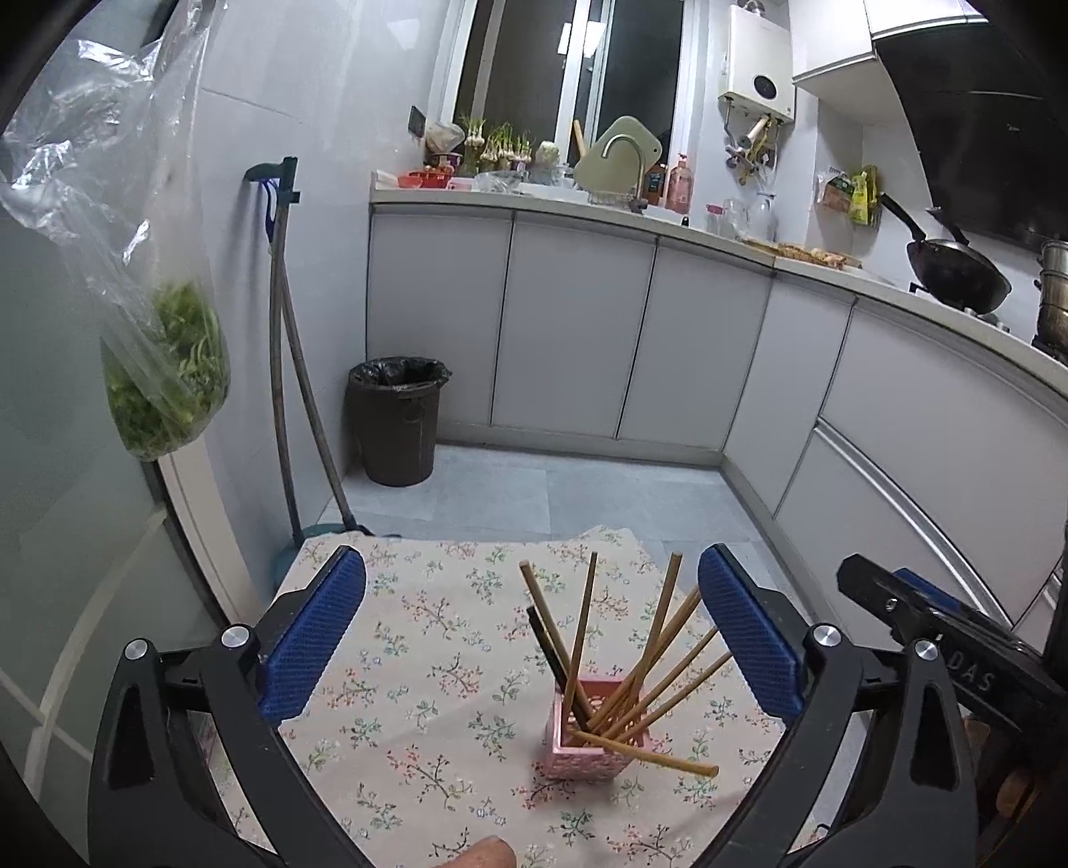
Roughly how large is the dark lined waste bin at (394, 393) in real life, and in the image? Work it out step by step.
True size ≈ 36.2 cm
Edges: (379, 483), (403, 356)
Apparent size = √((403 - 379)² + (483 - 356)²) = 129 px
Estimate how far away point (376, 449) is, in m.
1.029
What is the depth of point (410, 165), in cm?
116.3
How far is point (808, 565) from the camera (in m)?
0.823
